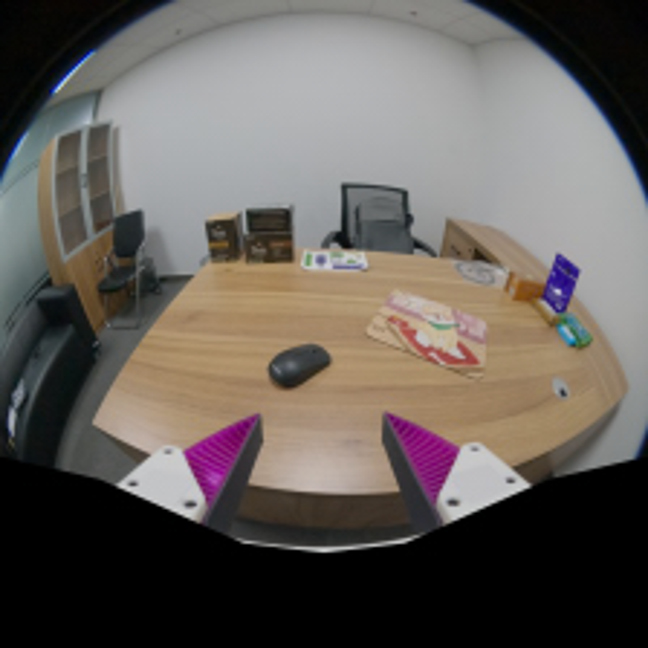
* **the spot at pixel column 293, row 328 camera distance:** 51 cm
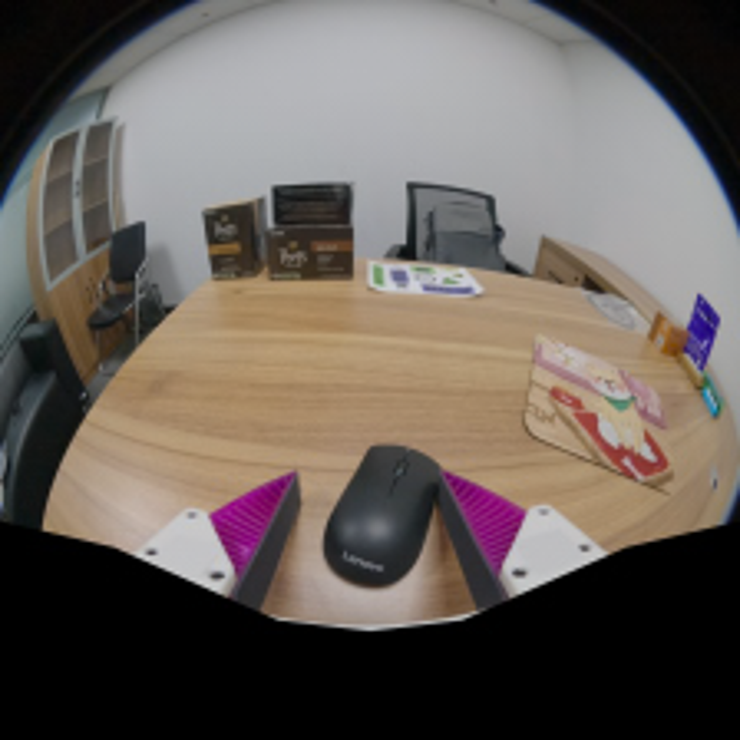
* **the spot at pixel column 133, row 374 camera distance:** 27 cm
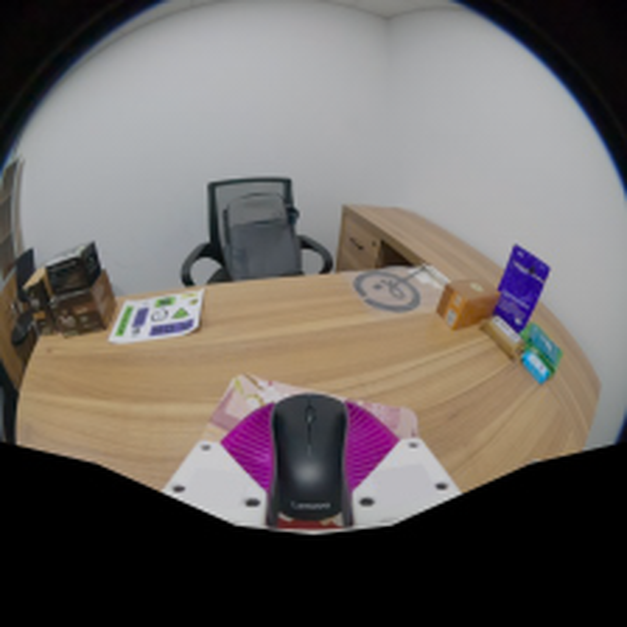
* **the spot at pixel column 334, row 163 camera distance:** 139 cm
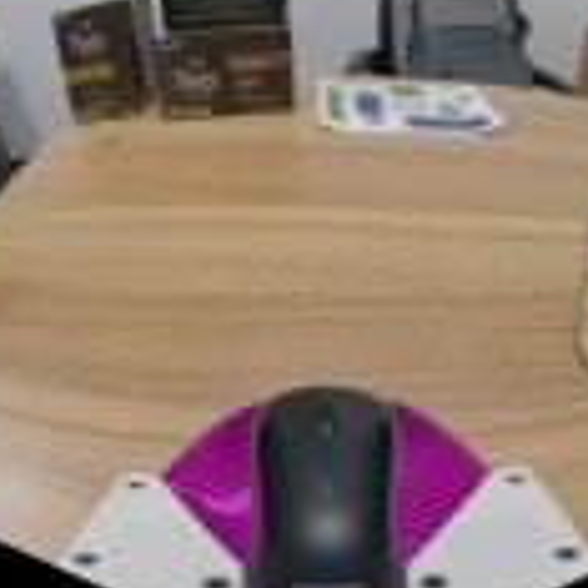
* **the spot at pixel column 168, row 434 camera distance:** 20 cm
